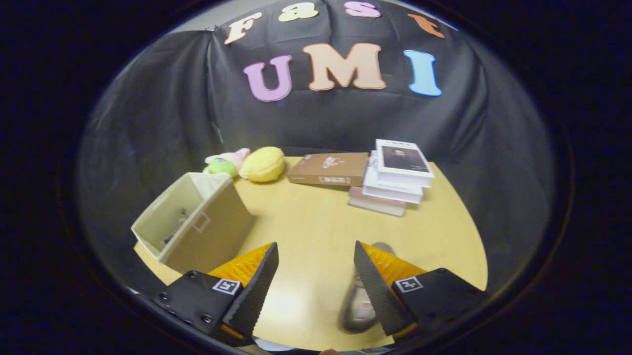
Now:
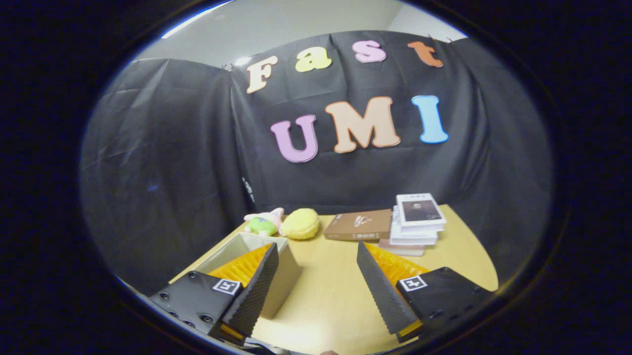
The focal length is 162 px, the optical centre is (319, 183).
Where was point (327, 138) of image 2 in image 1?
[303, 78]
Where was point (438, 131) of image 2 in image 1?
[431, 85]
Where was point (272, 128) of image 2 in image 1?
[245, 70]
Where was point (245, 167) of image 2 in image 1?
[214, 111]
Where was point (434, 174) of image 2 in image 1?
[421, 127]
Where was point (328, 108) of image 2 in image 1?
[306, 48]
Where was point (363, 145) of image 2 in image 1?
[342, 84]
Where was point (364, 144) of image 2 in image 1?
[344, 83]
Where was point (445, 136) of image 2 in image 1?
[438, 91]
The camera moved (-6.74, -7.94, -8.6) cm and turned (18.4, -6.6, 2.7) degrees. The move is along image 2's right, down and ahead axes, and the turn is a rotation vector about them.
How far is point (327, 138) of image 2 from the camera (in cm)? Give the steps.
Same point in image 1: (303, 78)
Lens distortion: too large to triangulate
Estimated depth ~ 89.7 cm
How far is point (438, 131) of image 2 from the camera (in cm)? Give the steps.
Same point in image 1: (431, 85)
Lens distortion: too large to triangulate
Estimated depth ~ 65.2 cm
